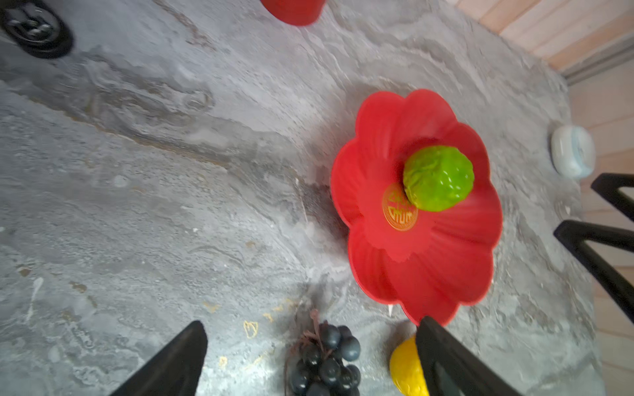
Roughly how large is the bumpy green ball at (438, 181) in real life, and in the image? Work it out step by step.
Physical span ≈ 7.4 cm
Opposite edges: (438, 145), (438, 211)
Span in the image = 211 − 145 = 66 px
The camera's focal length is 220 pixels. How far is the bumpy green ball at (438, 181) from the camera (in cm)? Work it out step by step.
Distance from the camera = focal length × physical span ÷ span in the image = 220 × 7.4 ÷ 66 = 24.7 cm
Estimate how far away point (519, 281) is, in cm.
38.0
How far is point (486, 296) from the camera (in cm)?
34.4
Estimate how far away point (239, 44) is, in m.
0.244
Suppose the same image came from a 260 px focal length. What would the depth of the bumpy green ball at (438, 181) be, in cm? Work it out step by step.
Distance from the camera = focal length × physical span ÷ span in the image = 260 × 7.4 ÷ 66 = 29.2 cm
